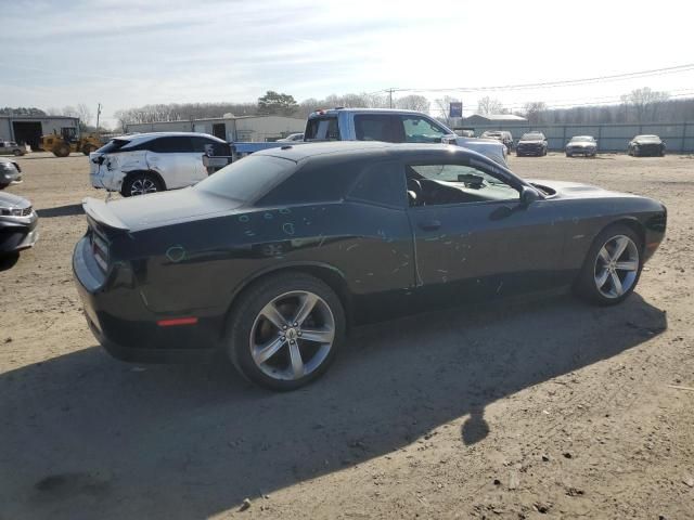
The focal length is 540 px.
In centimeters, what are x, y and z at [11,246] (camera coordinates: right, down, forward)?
(-402, -16, 652)

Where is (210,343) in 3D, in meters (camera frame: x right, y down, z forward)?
(-0.83, 0.51, 3.31)

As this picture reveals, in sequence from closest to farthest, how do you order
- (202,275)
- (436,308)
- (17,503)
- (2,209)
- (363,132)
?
1. (17,503)
2. (202,275)
3. (436,308)
4. (2,209)
5. (363,132)

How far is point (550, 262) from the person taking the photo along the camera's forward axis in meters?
4.55

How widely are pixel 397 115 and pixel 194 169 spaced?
4.84 meters

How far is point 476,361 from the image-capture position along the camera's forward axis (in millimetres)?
3949

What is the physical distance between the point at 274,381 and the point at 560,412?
176 centimetres

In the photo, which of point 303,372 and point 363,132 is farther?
point 363,132

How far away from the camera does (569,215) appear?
459cm

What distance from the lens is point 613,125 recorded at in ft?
155

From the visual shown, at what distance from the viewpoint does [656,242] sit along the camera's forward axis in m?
5.14

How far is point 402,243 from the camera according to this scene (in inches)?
151

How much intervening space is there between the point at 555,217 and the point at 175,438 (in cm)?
335

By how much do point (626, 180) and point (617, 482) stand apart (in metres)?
17.0

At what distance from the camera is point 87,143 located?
44.7 m

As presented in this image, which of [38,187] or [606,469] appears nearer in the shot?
[606,469]

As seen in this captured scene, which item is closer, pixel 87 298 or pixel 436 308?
pixel 87 298

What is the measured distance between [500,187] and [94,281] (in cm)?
315

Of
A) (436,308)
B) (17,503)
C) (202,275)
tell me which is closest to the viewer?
(17,503)

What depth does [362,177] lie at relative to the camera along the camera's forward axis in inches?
152

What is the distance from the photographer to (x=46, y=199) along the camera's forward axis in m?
13.6

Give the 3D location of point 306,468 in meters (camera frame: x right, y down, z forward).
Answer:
(-0.21, 1.07, 2.79)

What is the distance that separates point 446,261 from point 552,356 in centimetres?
105
